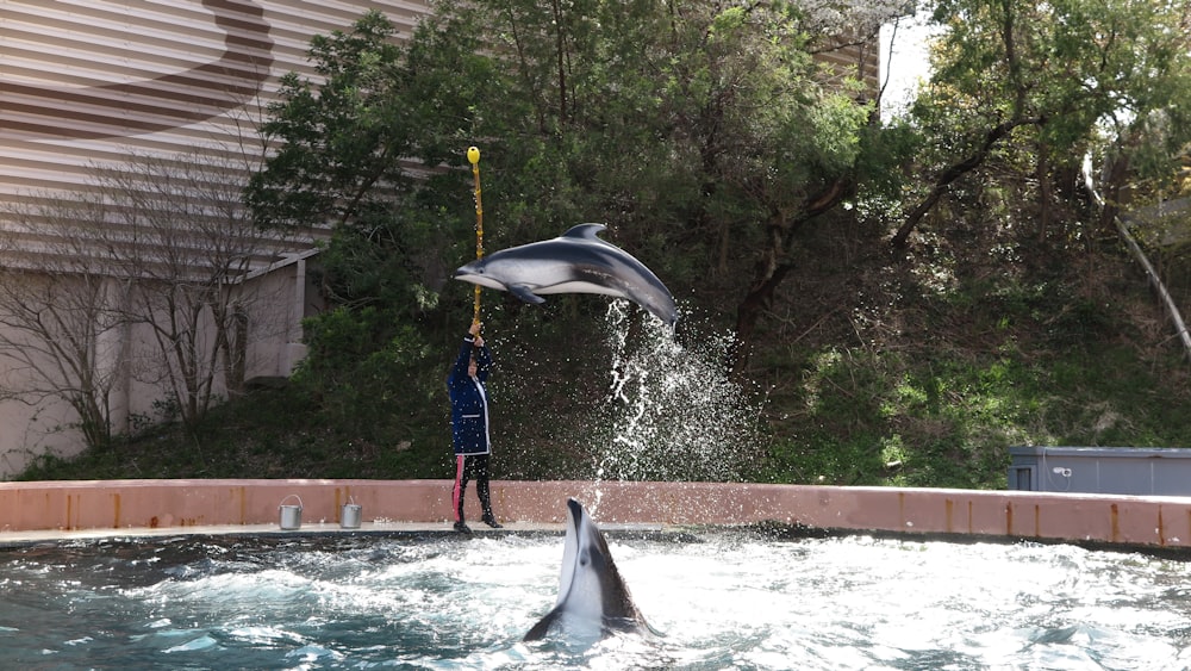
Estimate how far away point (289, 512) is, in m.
10.781
